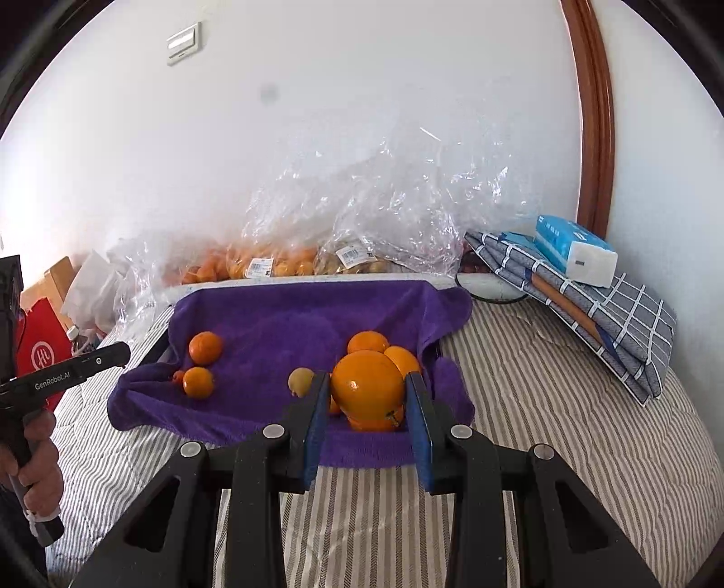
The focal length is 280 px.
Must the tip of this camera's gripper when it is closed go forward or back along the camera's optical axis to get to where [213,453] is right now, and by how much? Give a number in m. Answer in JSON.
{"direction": "back", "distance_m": 0.060}

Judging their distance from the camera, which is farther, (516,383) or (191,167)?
(191,167)

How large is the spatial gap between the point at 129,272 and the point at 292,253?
31.5 cm

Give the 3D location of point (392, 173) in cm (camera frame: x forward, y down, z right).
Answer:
(36.9, -19.4, 3.7)

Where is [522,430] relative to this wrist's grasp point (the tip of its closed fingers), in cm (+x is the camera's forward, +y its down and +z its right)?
(6.1, 6.6, 12.9)

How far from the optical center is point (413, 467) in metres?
0.182

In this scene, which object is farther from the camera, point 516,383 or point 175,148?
point 175,148

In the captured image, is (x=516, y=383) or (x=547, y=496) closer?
(x=547, y=496)

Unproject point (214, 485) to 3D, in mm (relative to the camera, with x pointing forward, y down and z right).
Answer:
(61, 52, -45)

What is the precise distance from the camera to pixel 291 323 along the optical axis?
329mm

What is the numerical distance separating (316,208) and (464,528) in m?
0.462

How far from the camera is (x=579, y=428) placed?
176mm

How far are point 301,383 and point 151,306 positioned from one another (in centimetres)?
33.1

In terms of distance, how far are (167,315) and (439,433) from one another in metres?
0.479

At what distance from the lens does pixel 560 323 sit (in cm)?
29.3

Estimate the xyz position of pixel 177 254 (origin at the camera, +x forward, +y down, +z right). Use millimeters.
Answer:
(398, -93, -329)

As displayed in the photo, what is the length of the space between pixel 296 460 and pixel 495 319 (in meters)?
0.305

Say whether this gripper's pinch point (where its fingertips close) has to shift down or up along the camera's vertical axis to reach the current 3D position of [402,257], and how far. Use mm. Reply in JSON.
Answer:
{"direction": "up", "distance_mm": 102}

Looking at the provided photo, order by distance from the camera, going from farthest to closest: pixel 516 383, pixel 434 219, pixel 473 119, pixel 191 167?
pixel 191 167, pixel 473 119, pixel 434 219, pixel 516 383

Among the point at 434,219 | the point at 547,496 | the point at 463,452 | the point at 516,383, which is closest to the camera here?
the point at 547,496

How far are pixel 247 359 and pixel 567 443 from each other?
0.326 metres

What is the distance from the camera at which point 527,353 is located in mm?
262

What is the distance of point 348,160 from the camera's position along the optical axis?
41.9 centimetres

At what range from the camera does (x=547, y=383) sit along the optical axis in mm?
225

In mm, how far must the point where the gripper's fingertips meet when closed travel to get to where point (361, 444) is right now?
69

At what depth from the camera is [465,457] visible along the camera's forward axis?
67 mm

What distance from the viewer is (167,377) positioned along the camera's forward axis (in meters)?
0.255
